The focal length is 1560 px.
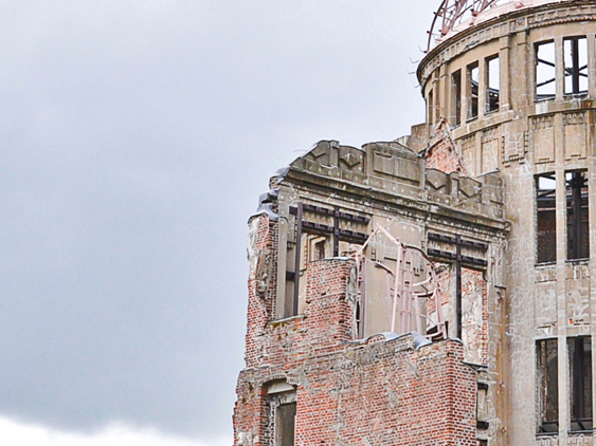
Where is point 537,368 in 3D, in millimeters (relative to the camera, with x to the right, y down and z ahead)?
(4357, 2656, 28206)

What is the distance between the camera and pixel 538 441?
27.6 meters

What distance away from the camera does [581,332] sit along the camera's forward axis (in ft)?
91.4

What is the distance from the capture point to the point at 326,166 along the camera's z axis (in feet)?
87.3

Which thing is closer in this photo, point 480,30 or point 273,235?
point 273,235

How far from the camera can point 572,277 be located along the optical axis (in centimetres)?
2833

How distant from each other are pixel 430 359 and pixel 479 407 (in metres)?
7.02

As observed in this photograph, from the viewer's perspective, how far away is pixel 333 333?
2318 centimetres

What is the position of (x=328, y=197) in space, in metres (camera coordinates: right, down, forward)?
(0.53, -0.44, 26.55)

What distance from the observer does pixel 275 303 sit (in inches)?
978

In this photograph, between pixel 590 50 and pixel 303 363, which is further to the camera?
pixel 590 50

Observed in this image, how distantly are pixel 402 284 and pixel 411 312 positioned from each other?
48 centimetres

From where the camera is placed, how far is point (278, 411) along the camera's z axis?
2441cm

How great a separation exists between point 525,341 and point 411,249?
3.04 metres

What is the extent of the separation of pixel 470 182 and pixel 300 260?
462 cm

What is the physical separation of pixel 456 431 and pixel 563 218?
881cm

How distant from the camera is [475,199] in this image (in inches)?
1131

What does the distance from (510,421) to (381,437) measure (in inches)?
270

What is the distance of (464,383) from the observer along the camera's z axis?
20.9 meters

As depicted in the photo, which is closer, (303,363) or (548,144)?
(303,363)

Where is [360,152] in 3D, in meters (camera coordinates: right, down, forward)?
(1.10, -1.23, 27.26)
